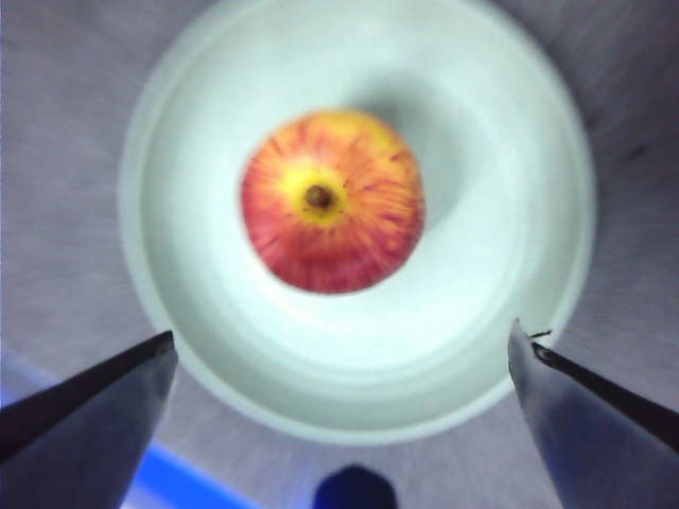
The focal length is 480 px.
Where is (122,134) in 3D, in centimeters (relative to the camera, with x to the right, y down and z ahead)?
(-11.5, -6.1, 24.6)

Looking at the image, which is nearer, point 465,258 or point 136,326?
point 465,258

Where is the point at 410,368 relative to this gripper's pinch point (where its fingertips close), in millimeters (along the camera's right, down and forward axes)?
(31, 32, 105)

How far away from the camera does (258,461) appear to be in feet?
0.866

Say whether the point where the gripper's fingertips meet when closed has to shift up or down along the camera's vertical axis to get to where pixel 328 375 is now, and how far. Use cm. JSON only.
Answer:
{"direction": "down", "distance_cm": 3.7}

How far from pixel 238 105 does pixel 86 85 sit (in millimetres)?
85

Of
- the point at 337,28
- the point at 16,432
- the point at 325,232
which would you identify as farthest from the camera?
the point at 337,28

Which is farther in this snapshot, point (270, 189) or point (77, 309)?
point (77, 309)

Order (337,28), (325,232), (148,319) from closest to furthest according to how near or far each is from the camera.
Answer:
(325,232) → (337,28) → (148,319)

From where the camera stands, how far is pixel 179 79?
8.35 inches

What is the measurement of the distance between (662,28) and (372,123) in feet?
0.472

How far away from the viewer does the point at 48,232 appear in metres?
0.259

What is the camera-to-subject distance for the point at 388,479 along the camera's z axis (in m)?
0.256

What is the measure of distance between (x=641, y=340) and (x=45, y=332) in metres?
0.312

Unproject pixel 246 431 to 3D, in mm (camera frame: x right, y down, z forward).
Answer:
(-55, 97, 262)

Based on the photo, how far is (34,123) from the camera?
0.251 metres

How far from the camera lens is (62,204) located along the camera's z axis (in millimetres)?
256

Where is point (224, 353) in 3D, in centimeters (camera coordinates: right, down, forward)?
(-6.2, 5.0, 24.0)

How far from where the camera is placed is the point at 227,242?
0.240 metres

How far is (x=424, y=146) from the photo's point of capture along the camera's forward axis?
0.738 feet

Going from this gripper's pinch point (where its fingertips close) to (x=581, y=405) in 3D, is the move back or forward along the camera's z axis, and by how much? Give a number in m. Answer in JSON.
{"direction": "back", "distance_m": 0.038}

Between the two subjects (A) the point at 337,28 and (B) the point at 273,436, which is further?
(B) the point at 273,436

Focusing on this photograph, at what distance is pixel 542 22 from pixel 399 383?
0.180 metres

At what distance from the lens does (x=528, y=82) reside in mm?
200

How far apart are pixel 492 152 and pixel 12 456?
0.668 feet

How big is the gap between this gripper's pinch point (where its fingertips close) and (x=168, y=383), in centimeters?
4.7

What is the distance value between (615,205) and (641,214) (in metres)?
0.012
